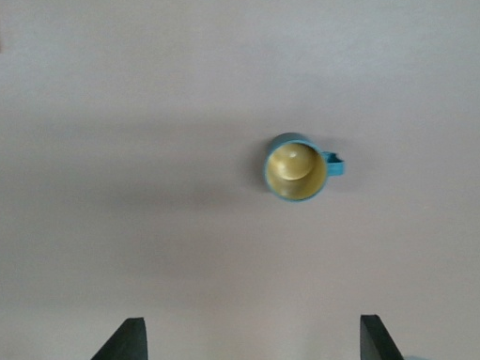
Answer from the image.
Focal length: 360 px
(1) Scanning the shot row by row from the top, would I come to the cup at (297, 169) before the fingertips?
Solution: yes
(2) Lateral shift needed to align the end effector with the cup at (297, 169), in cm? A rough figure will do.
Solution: right: 4
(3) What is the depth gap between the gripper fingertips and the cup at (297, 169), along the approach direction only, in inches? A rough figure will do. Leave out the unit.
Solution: 15
